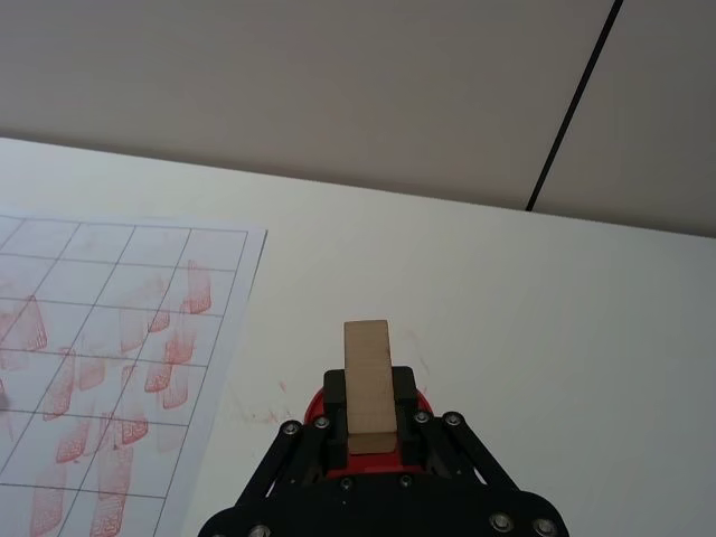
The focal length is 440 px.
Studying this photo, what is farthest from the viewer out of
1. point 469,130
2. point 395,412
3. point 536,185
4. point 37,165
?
point 37,165

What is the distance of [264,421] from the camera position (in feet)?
0.73

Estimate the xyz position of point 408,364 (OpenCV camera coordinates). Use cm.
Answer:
(2.9, 5.3, 24.5)

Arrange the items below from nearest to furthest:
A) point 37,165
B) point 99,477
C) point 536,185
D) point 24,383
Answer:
point 99,477
point 24,383
point 536,185
point 37,165

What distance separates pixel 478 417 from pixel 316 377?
88 mm

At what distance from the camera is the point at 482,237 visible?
297mm

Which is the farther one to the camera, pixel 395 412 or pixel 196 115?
pixel 196 115

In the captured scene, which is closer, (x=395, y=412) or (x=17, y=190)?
(x=395, y=412)

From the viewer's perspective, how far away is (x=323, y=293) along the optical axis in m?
0.27

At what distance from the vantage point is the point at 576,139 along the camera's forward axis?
0.892ft

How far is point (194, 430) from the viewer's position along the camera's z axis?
220mm

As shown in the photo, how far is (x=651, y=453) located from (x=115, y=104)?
396mm

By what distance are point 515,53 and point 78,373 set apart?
0.967ft

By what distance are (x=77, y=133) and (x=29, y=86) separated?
0.04 metres

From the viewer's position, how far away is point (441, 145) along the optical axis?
0.961 feet

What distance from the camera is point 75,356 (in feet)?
0.80

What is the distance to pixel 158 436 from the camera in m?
0.22

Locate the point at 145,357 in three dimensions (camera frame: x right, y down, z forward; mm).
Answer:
(-117, 49, 244)

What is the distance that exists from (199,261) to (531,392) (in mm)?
214

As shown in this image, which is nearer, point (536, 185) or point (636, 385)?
point (636, 385)

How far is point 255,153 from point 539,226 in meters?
0.21

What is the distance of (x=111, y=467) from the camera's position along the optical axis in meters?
0.21

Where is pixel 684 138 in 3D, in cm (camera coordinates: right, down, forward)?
(19.4, -7.8, 25.9)
